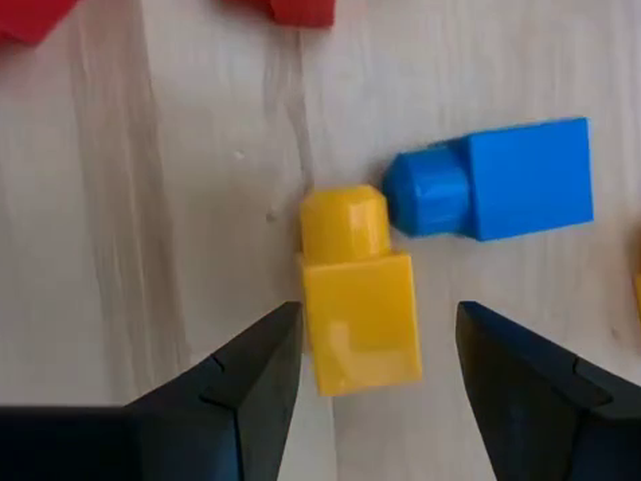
Q1. Note to self: check how much farther the spot at (372, 157) is from the camera than the spot at (430, 203).
A1. 2.5 cm

Q2. Note to self: check how much farther the spot at (97, 307) is from the camera than the spot at (360, 214).
A2. 2.0 cm

Q3. Note to self: check how much farther the spot at (24, 81) is from the camera than the spot at (292, 368).
A3. 3.8 cm

